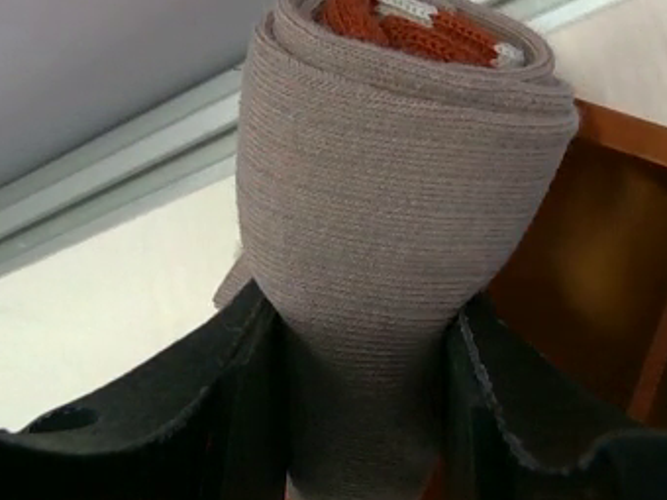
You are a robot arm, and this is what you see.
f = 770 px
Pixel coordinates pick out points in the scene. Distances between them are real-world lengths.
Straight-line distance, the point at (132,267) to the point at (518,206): 0.172 metres.
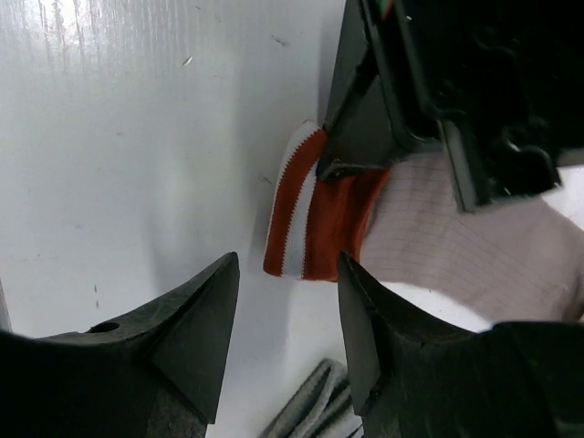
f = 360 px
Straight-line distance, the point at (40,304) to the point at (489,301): 0.257 metres.
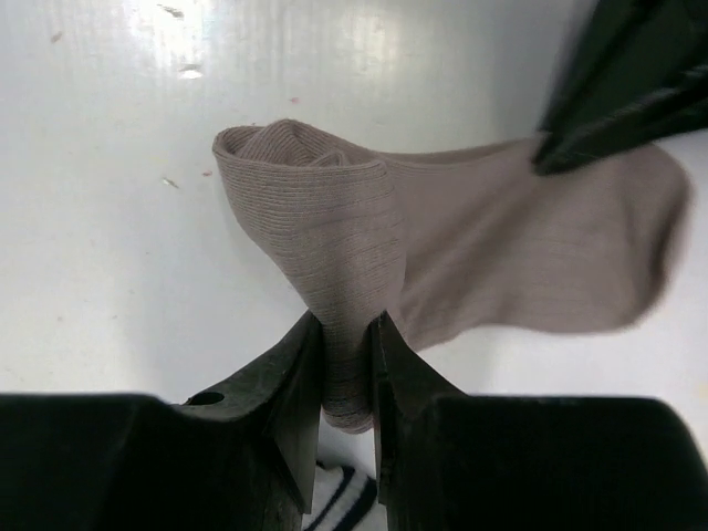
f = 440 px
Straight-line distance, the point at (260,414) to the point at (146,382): 0.151 metres.
